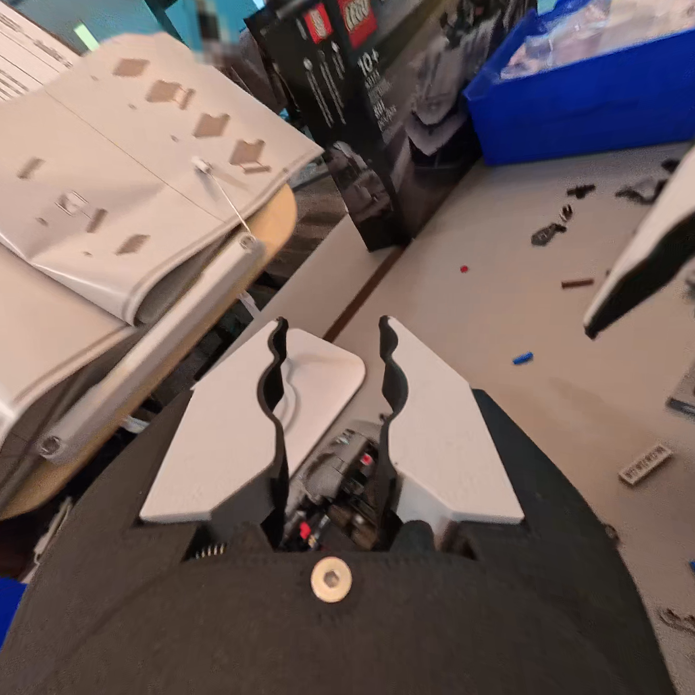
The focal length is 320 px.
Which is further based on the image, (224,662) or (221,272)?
(221,272)

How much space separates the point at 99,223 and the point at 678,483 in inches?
16.53

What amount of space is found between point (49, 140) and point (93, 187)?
0.050 m

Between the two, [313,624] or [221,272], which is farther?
[221,272]

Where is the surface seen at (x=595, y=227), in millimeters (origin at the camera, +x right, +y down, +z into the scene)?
(246, -118, 336)

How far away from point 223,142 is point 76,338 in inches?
7.91

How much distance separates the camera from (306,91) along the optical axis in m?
0.334

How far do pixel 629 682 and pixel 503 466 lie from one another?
0.111 ft

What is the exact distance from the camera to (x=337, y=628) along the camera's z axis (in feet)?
0.142

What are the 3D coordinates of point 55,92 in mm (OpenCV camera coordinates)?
(-236, -205, 257)

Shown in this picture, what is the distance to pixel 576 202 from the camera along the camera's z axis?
36.8 centimetres

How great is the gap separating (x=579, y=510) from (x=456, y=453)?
0.93 inches

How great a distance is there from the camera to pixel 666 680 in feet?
0.144

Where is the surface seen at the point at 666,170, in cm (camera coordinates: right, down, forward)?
(31.4, -17.4, 33.7)

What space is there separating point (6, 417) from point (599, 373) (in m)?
0.390

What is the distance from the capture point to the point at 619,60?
32.0cm

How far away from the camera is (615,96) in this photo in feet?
1.131

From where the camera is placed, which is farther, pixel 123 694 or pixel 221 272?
pixel 221 272

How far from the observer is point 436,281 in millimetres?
390

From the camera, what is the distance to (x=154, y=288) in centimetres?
22.9

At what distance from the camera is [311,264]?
1.774ft
